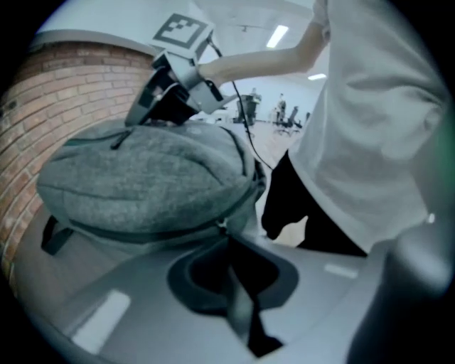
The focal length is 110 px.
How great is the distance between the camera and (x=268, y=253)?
6.4 cm

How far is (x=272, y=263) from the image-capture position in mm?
54

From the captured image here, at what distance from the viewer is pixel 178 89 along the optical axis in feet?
0.359

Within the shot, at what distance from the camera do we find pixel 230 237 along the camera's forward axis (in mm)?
97

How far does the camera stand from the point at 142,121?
0.118m

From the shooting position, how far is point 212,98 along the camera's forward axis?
13.1 centimetres

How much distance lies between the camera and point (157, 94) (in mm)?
101
